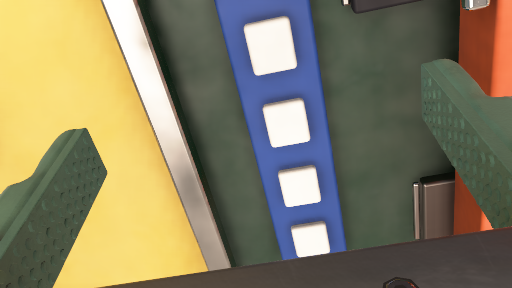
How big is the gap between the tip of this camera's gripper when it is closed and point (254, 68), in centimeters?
5.6

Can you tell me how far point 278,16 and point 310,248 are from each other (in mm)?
137

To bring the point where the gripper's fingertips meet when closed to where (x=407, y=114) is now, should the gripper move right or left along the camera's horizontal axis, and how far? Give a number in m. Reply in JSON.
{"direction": "right", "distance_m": 0.078}

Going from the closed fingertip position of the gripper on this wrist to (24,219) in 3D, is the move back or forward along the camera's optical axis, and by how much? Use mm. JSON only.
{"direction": "back", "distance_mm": 39}

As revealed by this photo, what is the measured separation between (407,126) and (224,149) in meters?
0.096

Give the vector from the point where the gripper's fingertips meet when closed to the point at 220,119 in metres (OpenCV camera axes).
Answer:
(-0.017, -0.005, 0.079)

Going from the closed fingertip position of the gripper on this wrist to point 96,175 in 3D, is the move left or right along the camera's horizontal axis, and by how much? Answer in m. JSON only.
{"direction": "left", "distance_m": 0.053}

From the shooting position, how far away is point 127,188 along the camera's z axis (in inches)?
10.58

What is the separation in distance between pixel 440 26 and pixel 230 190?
0.137 m

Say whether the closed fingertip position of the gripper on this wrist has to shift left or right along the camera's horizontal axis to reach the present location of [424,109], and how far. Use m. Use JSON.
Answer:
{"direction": "right", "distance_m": 0.055}

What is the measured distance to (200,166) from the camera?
241 millimetres

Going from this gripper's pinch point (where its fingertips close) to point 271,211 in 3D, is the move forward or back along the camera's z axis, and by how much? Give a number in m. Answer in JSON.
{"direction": "forward", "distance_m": 0.102}

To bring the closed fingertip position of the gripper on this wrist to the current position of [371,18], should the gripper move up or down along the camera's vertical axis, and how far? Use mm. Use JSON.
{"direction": "up", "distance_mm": 49}

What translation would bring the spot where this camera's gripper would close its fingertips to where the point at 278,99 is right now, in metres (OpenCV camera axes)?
(0.012, -0.014, 0.064)

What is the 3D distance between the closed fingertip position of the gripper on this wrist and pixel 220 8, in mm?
66

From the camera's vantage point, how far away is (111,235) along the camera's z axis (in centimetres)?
28.9

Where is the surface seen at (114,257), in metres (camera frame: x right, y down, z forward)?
(-0.094, 0.075, 0.299)

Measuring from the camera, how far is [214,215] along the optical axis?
0.829 feet

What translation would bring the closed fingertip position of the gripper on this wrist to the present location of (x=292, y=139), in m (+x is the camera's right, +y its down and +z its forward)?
(0.019, 0.005, 0.070)

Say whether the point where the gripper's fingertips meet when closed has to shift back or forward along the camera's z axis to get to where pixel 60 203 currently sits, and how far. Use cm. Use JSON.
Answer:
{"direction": "back", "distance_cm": 2.3}
